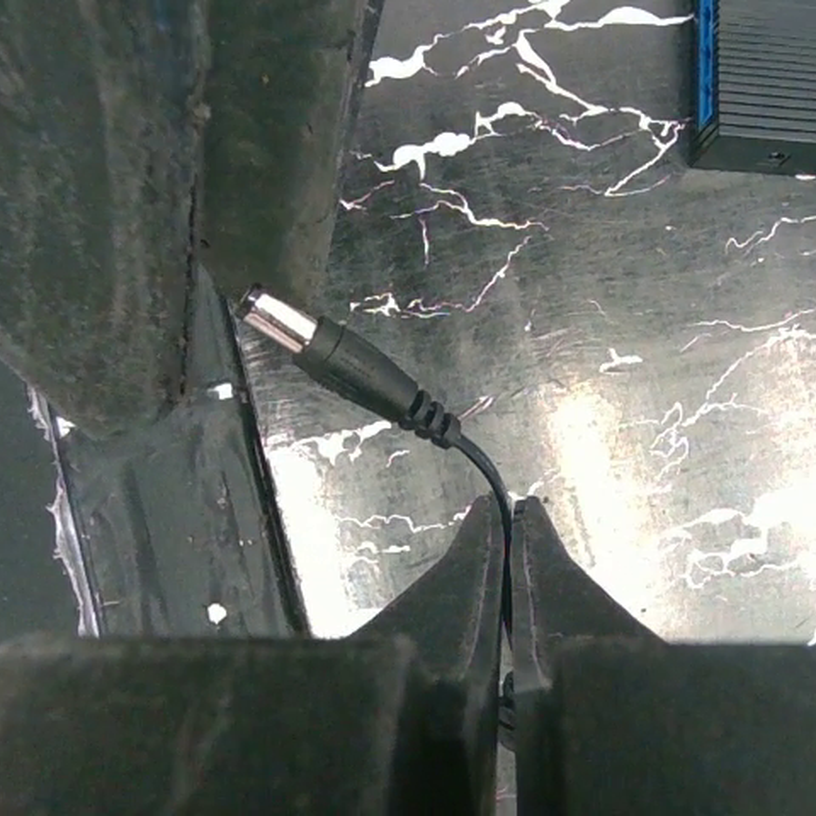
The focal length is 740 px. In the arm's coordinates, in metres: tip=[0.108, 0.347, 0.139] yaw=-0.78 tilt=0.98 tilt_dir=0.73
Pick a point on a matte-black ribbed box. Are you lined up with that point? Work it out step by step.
Matte-black ribbed box: pixel (794, 58)
Where the gripper would land, going straight down: (476, 501)
Offset right in the picture ≈ 0.110 m
Offset up in the picture ≈ 0.155 m
Picture right, in the arm's axes = (cos(yaw), sin(yaw)) = (cos(-0.78), sin(-0.78)) = (0.711, -0.703)
Picture up, in the arm's axes = (-sin(yaw), cos(yaw)) = (0.703, 0.711)
Move = offset right × picture right + offset up × picture up = 0.110 × (0.711, -0.703) + 0.155 × (0.703, 0.711) = (0.187, 0.033) m
Goal = tip + move = (0.108, 0.347) + (0.187, 0.033) = (0.295, 0.380) m
Distance to move = √(0.187² + 0.033²) = 0.190 m
Lined up (within 0.02 m)? 0.190 ≥ 0.02, so no
